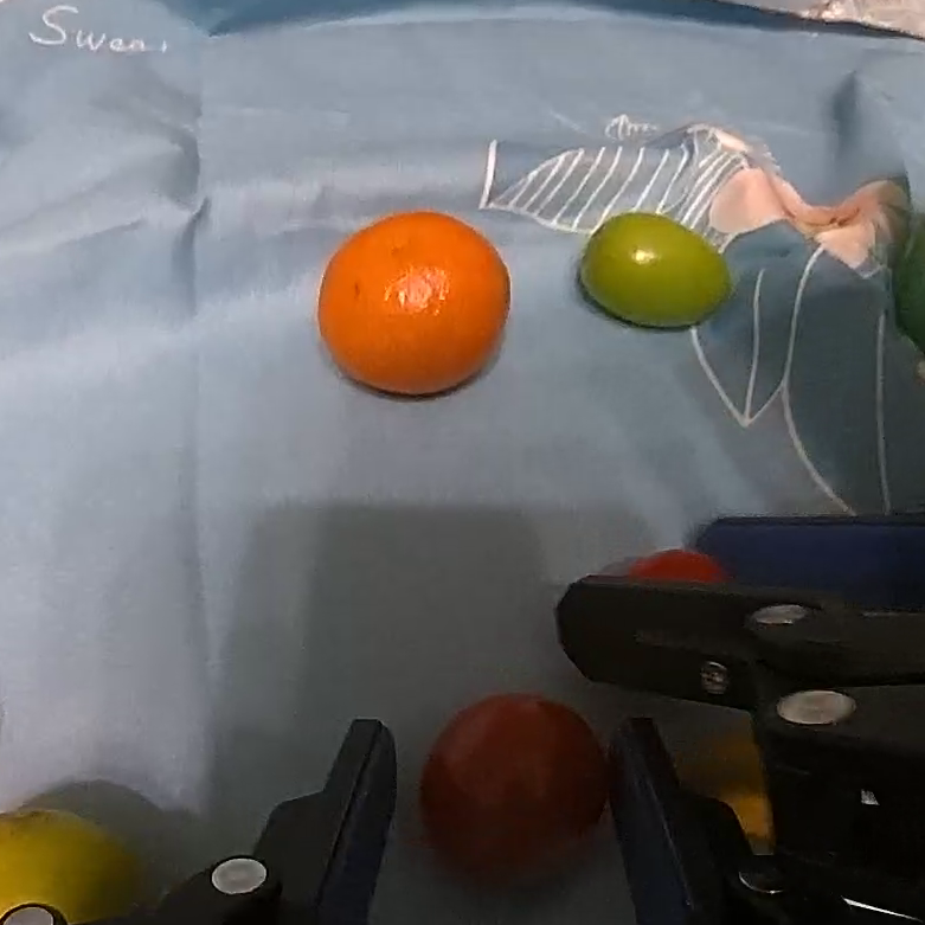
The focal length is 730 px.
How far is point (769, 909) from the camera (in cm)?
7.0
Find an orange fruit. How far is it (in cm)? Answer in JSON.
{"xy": [415, 293], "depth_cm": 15.4}
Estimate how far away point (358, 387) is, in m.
0.179
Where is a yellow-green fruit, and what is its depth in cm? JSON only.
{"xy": [52, 859], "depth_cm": 8.7}
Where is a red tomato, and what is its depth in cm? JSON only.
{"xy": [513, 789], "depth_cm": 10.8}
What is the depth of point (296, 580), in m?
0.148
